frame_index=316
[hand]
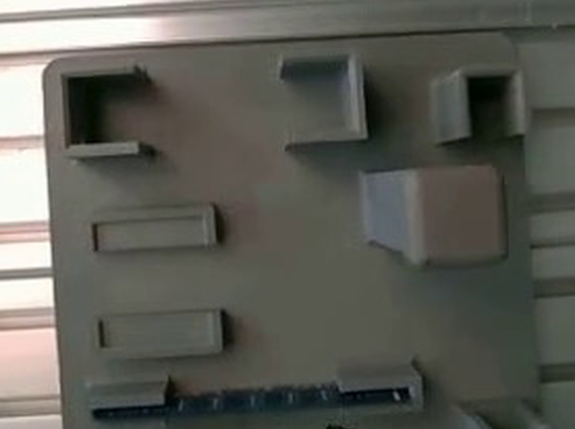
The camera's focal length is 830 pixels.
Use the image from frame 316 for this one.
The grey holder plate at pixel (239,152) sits 37.4 centimetres from the camera.
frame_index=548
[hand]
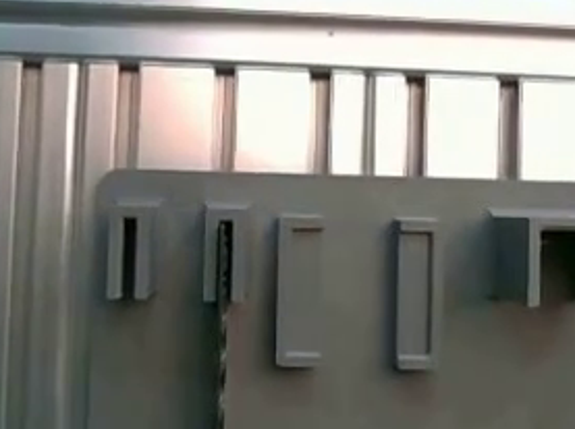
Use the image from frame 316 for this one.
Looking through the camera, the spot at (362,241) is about 37.9 centimetres away.
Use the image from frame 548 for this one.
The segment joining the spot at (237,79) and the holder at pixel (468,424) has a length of 16.9 centimetres.
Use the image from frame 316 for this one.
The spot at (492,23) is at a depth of 38.5 centimetres.
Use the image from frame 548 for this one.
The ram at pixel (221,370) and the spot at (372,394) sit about 6.2 centimetres from each other.
